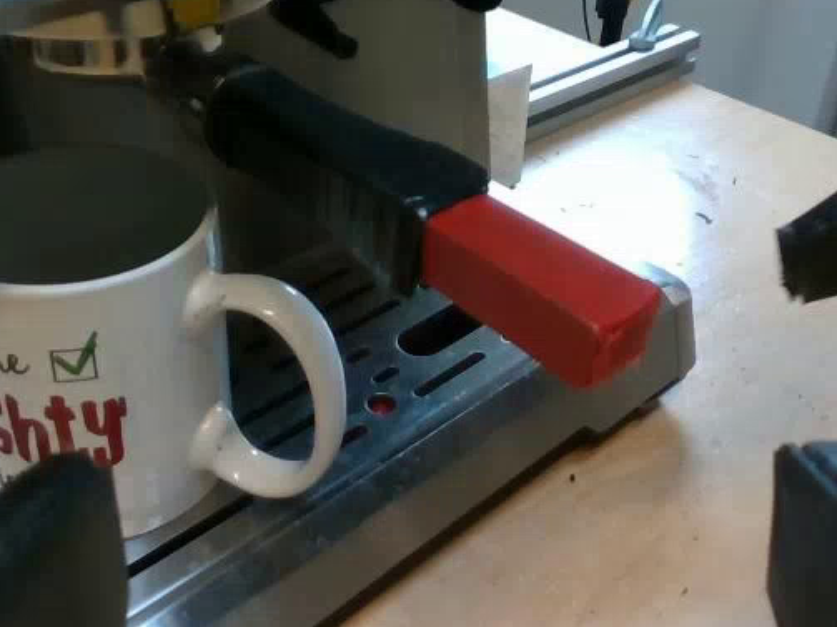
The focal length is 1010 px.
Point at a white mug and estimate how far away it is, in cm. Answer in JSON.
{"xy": [77, 300], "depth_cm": 25.2}
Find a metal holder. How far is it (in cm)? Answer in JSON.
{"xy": [248, 577], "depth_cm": 30.1}
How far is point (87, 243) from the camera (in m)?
0.32
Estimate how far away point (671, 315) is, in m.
0.43
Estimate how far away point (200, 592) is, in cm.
29.4
